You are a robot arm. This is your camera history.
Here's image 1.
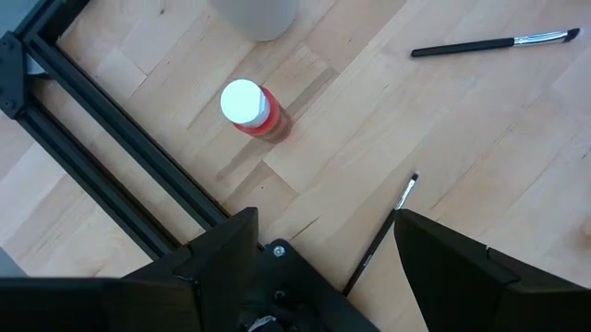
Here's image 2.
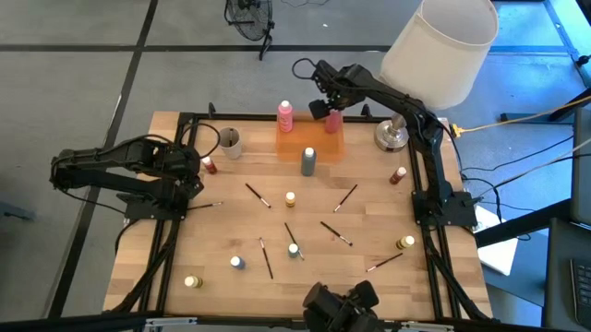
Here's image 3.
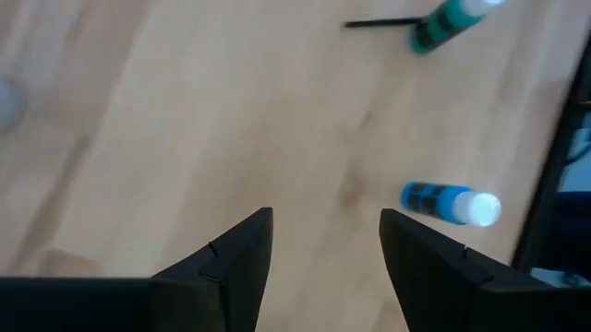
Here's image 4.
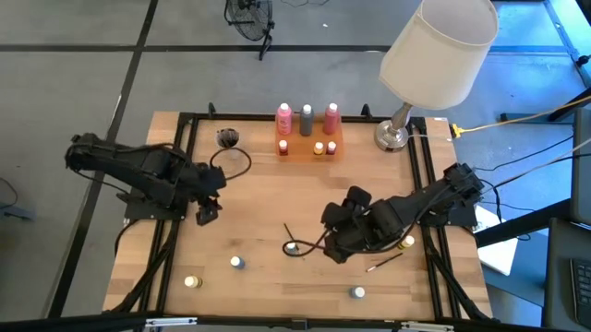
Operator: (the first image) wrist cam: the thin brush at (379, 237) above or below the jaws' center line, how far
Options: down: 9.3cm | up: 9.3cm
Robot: down: 9.3cm
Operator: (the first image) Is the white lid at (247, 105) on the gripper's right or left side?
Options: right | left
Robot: left
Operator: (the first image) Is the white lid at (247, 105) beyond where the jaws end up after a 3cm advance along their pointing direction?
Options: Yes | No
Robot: Yes
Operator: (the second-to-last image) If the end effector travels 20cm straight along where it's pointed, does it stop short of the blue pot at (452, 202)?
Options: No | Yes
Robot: No
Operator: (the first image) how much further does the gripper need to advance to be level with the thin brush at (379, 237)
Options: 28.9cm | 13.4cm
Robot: 13.4cm
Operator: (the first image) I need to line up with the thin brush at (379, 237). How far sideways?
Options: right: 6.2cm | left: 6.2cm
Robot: right: 6.2cm
